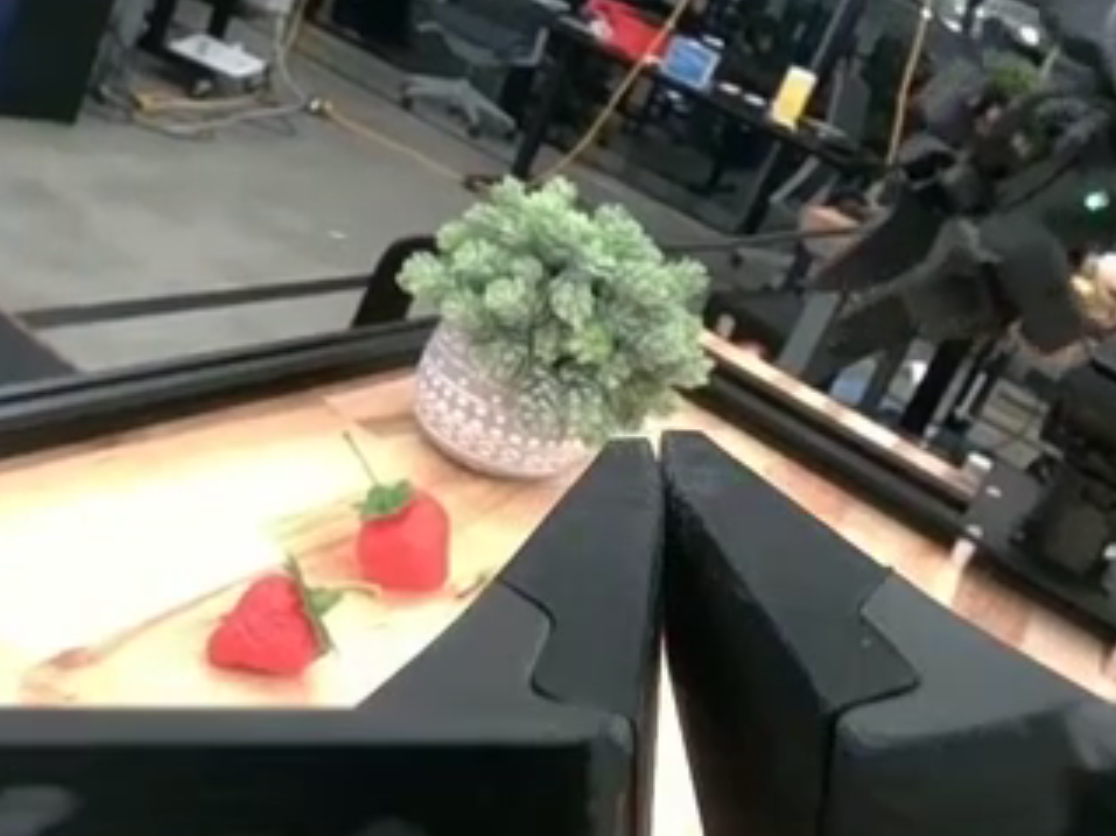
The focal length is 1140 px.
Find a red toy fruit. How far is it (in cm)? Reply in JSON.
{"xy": [267, 641], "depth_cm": 36.1}
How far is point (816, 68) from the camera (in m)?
4.46
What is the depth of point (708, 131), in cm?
459.8
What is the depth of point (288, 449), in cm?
50.9
